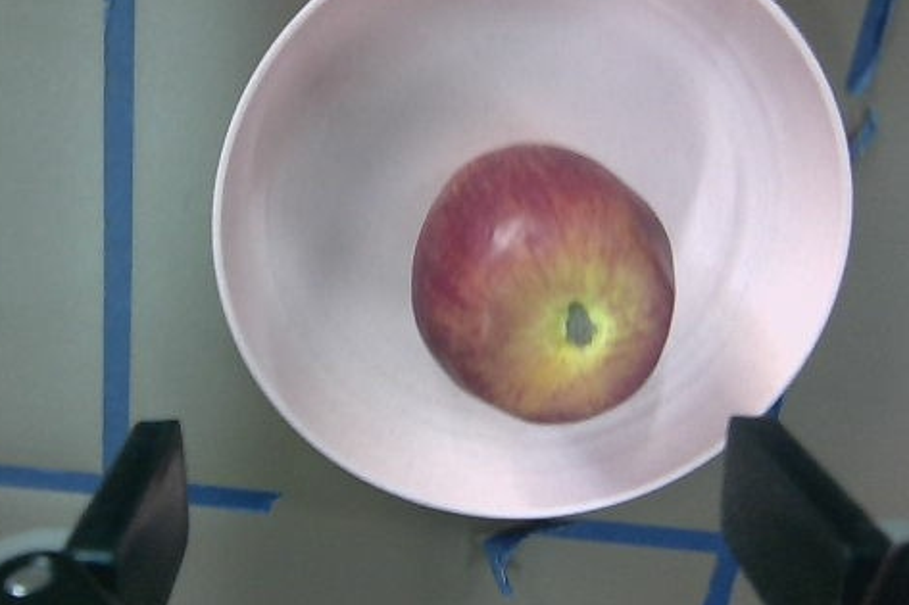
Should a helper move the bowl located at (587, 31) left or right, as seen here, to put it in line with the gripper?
Left.
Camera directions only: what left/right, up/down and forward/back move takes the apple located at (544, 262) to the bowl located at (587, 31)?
Right 2.1 cm, up 6.8 cm, forward 4.5 cm.
